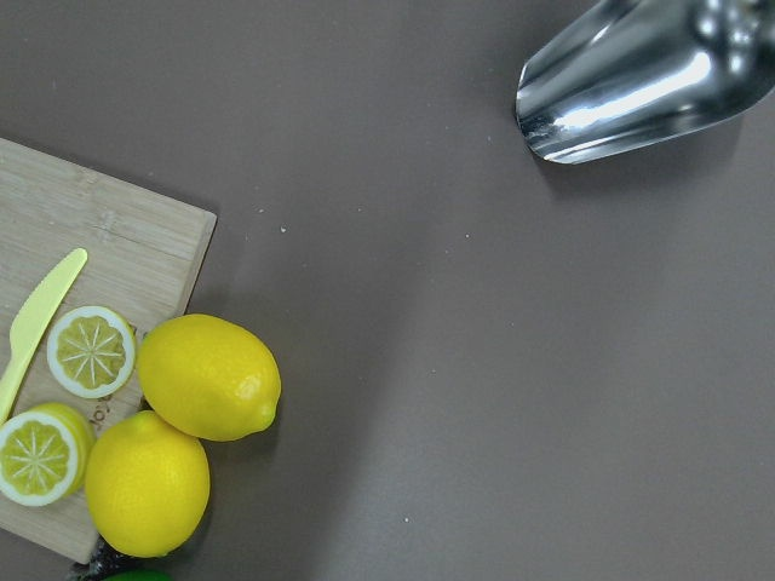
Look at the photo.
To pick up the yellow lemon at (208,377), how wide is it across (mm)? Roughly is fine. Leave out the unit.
83
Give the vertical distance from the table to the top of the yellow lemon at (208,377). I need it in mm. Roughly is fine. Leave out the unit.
60
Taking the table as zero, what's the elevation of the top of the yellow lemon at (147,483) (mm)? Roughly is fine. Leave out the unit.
60
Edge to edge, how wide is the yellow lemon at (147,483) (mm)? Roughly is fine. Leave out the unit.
73
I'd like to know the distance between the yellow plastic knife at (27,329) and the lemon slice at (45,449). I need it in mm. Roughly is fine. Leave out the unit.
76
